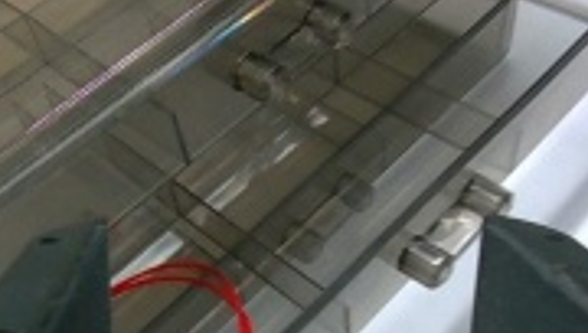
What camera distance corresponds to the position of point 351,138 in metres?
0.23

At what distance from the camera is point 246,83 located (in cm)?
17.6

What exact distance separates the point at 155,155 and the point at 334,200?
74 mm

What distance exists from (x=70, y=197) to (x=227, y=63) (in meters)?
0.05

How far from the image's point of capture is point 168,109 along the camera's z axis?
16.5 cm

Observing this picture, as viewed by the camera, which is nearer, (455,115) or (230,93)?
(230,93)

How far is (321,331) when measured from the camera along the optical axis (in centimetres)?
16.2

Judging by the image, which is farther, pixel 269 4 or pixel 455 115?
pixel 455 115

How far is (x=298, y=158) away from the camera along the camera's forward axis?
22.7 cm

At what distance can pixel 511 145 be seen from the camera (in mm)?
198

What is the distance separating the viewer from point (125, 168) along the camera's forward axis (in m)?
0.16

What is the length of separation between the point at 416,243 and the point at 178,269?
0.07 metres

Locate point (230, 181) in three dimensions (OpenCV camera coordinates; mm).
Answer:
(-20, 5, 217)

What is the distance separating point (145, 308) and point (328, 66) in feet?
0.32

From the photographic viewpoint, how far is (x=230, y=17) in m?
0.17

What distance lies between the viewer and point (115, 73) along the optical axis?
156 millimetres

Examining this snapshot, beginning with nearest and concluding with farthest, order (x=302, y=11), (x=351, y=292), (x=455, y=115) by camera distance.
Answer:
(x=351, y=292) → (x=302, y=11) → (x=455, y=115)

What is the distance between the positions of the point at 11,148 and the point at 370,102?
0.422 ft

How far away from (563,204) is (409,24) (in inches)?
3.23

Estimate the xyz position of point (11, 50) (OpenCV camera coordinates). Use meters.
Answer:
(-0.086, -0.035, 0.211)

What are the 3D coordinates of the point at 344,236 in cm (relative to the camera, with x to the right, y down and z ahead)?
(1.7, 2.5, 24.9)

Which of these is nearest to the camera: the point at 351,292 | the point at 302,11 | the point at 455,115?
the point at 351,292
